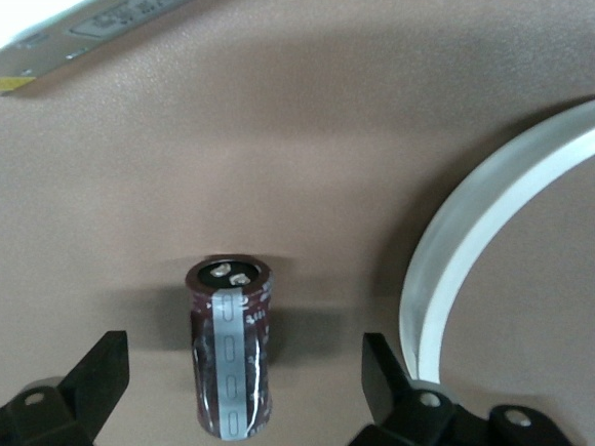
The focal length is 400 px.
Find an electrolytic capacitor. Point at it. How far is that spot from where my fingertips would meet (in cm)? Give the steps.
Where the fingertips would meet: at (245, 354), depth: about 16.4 cm
Electrolytic capacitor: at (231, 384), depth: about 13.5 cm
Forward = object depth - fingertip depth = 13.5 - 16.4 = -2.9 cm
Right of the fingertips: about -0.3 cm
Down from the fingertips: about 0.0 cm
Straight-line distance = sqrt(forward^2 + right^2 + down^2) = sqrt((-2.9)^2 + (-0.3)^2 + 0.0^2) = 2.9 cm
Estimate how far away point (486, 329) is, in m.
0.157
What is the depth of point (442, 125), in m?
0.133
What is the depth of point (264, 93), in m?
0.132
